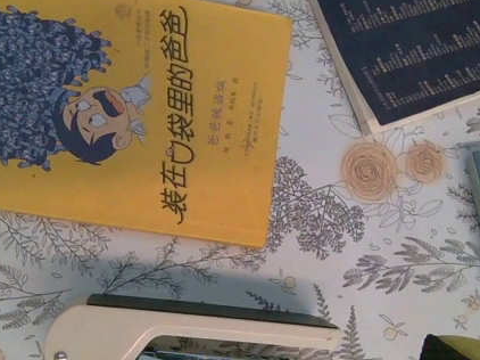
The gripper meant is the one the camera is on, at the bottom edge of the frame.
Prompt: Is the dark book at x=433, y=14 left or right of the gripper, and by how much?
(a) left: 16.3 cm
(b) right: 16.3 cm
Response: b

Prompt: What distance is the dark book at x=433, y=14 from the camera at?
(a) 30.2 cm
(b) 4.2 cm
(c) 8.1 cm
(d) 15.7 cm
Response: a

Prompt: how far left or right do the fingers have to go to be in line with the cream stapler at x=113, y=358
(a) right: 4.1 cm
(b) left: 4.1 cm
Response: b

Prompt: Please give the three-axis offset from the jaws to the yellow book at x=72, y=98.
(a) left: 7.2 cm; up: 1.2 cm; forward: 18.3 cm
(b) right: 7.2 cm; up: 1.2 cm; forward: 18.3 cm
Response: a

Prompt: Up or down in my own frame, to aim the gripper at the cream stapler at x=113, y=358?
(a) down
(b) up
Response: a

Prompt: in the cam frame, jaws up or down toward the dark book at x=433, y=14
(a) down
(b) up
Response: b

